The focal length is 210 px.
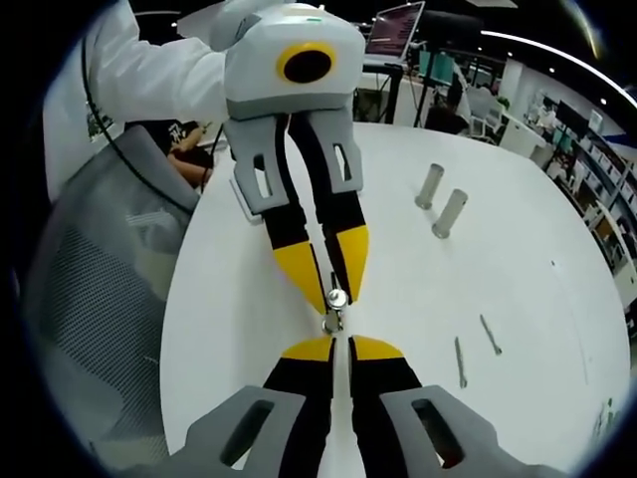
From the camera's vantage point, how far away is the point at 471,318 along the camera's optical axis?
0.177 m

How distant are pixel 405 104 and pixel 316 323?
207.9cm

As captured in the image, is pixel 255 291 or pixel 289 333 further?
pixel 255 291

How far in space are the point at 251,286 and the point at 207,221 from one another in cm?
12.4

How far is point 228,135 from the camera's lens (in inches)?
3.98

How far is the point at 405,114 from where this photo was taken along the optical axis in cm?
165.0

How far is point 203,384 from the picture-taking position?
0.418ft

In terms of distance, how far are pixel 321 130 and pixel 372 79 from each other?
6.395 feet

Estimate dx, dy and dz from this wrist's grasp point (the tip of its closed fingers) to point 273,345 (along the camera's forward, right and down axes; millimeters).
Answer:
(35, -53, 24)

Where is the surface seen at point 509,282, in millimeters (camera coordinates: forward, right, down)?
(203, 234, 51)

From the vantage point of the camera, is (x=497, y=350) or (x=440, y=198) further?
(x=440, y=198)

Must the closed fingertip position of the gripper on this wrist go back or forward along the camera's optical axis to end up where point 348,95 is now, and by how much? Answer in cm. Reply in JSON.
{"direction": "back", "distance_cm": 2.1}

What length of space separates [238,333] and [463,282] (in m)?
0.238

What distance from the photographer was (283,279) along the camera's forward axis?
7.91 inches

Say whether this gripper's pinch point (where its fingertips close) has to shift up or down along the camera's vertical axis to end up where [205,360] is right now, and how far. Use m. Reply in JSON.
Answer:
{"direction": "down", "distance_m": 0.042}

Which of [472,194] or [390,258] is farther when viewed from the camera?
[472,194]

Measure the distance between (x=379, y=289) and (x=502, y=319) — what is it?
157 mm

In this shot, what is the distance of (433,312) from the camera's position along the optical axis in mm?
183

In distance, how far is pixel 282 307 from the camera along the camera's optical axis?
7.18 inches

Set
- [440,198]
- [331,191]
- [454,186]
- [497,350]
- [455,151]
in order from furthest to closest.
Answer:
1. [455,151]
2. [454,186]
3. [440,198]
4. [497,350]
5. [331,191]

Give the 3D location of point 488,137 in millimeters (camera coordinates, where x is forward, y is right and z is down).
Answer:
(2352, 2480, -1678)

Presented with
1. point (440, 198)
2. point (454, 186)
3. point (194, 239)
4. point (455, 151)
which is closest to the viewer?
point (194, 239)

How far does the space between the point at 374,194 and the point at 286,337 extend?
0.716 ft

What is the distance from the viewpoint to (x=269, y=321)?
173 millimetres

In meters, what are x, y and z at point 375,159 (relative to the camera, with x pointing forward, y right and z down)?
(0.357, 0.080, -0.152)

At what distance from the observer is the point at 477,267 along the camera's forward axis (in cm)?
21.7

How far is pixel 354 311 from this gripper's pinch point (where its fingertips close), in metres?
0.060
